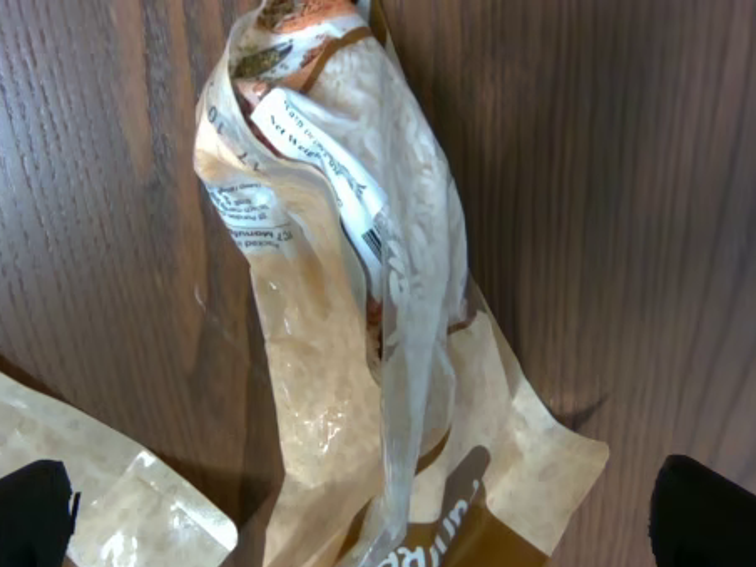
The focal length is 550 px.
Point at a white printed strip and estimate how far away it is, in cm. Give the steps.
Location: (296, 136)
Edges: (272, 90), (382, 250)
Apparent span = √((382 − 272)² + (250 − 90)²) = 194 px
Physical span ≈ 3.7 cm
Distance = focal length × physical span ÷ apparent span = 550 × 3.7 ÷ 194 = 10.5 cm
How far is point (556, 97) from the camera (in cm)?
17.2
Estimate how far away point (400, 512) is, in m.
0.13
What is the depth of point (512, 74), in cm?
16.7
